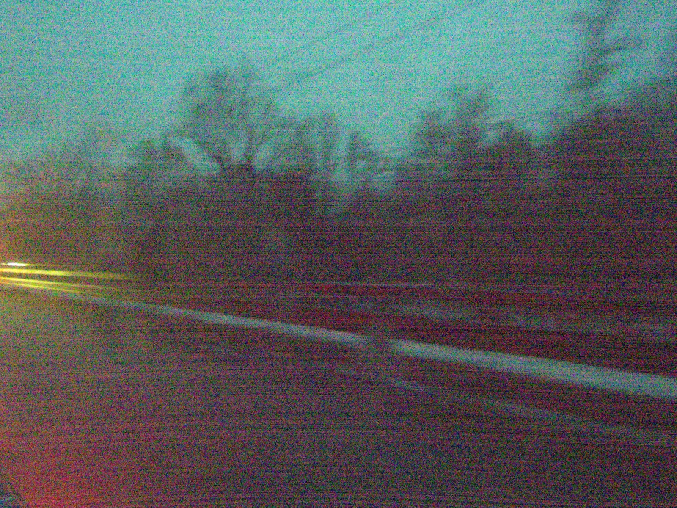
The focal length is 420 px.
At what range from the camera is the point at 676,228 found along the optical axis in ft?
103

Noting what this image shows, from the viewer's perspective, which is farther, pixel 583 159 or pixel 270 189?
pixel 270 189

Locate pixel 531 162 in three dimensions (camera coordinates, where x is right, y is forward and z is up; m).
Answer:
(18.95, 43.31, 8.81)

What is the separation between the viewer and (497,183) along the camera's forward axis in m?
34.8

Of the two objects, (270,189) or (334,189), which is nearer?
(270,189)

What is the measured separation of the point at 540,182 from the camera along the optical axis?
156 feet

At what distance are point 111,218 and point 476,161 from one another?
4211cm

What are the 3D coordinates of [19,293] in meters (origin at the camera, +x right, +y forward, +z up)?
(-13.97, 17.49, -1.68)

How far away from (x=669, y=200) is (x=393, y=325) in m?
23.6

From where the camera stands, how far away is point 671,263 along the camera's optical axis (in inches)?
1023

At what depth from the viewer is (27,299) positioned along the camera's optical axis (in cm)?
1452

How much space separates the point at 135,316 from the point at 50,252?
69.3 metres

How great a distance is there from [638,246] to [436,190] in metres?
16.3

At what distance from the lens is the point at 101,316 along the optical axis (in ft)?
34.7

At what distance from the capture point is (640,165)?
1246 inches

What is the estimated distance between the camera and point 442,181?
3680 centimetres

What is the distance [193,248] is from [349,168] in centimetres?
2211

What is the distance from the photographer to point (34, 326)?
9271 mm

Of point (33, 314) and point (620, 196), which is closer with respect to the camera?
point (33, 314)

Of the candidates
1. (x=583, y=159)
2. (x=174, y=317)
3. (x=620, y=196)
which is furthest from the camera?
(x=583, y=159)

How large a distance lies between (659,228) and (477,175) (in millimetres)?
13681

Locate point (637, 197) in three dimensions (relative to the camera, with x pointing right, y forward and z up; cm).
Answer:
(1834, 2751, 341)

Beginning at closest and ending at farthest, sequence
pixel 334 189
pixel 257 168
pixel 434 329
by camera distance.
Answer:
pixel 434 329, pixel 257 168, pixel 334 189
